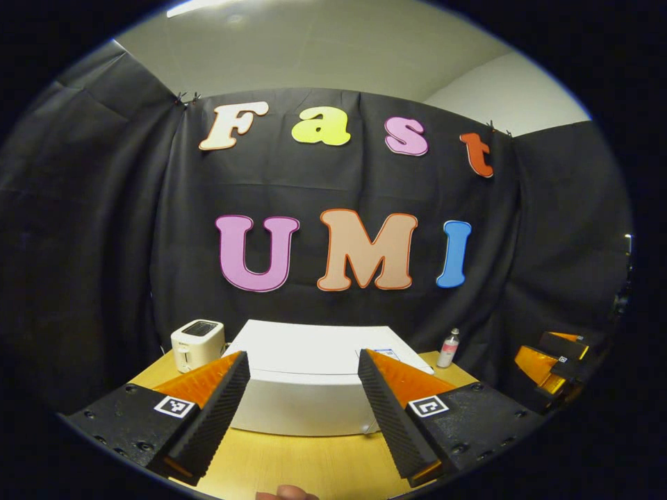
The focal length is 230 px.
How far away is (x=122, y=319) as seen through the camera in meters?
0.47

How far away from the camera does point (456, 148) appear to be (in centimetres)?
82.7

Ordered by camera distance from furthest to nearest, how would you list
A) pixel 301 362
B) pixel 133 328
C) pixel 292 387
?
pixel 133 328
pixel 301 362
pixel 292 387

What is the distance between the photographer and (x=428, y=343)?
772 mm

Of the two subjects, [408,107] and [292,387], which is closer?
[292,387]

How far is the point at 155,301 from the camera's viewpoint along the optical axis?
63.7 centimetres

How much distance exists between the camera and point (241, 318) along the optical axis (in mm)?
704

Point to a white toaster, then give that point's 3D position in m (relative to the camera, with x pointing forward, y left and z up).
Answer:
[197,343], at (0.466, 0.357, -0.288)

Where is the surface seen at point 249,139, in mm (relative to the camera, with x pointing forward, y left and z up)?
(715, 305, 487)

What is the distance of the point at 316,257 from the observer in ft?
2.38

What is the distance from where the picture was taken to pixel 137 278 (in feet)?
1.87

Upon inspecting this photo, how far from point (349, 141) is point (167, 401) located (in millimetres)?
904

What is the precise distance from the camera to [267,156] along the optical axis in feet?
2.37

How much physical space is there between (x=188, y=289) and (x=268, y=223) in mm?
412

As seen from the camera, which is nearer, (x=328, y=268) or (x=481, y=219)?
(x=328, y=268)

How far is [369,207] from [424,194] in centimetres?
24.4

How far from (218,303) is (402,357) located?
0.64 metres

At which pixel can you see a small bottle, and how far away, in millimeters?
[448, 347], 626 millimeters

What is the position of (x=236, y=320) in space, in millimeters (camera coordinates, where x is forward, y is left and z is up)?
(703, 340, -288)

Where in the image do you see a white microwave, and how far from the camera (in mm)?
(303,396), 282 mm
